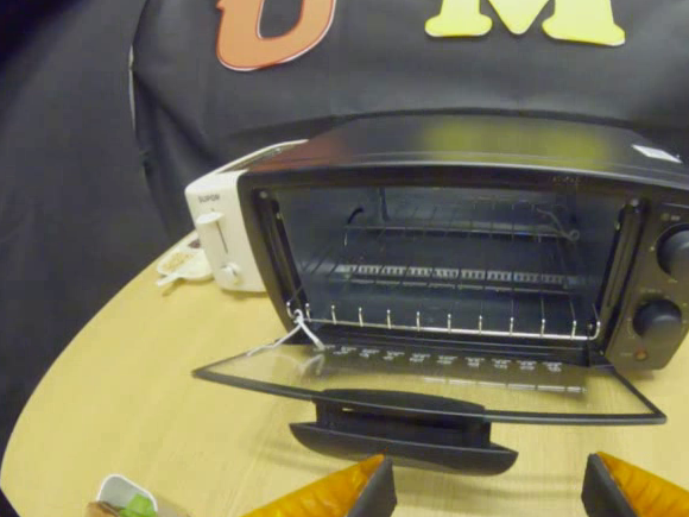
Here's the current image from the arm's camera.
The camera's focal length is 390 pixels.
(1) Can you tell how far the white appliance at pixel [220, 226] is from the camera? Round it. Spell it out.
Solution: forty-three centimetres
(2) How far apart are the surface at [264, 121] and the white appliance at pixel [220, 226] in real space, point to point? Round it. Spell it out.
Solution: forty-one centimetres
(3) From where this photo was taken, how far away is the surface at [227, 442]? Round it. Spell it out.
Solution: twenty-eight centimetres
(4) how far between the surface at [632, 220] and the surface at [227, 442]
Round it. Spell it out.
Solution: thirty-five centimetres
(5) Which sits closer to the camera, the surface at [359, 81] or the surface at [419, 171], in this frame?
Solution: the surface at [419, 171]
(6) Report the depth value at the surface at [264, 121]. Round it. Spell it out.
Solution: seventy-three centimetres
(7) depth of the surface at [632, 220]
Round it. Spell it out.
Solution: nineteen centimetres
